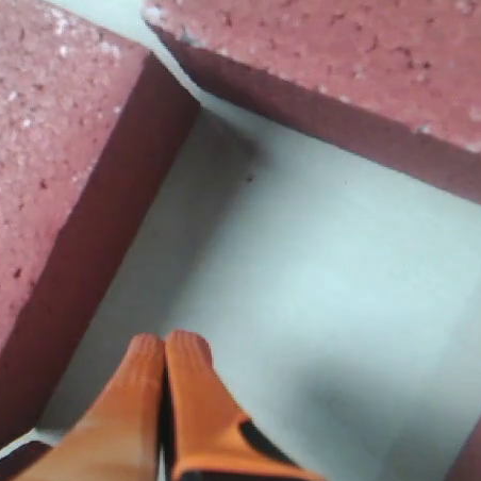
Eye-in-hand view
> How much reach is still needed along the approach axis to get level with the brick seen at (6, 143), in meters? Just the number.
0.022
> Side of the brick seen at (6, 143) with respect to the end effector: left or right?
left
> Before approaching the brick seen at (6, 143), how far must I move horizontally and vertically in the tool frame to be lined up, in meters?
0.037 left, 0.049 up
